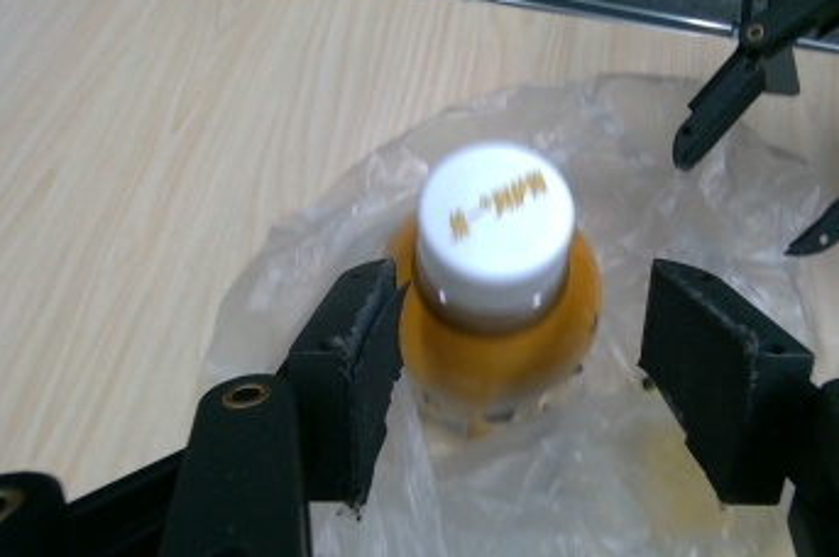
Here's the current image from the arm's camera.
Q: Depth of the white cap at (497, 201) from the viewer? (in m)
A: 0.097 m.
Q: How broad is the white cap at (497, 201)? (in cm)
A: 2.8 cm.
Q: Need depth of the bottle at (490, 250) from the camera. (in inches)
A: 3.7 in.
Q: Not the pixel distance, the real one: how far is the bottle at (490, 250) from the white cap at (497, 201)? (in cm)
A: 1.0 cm.
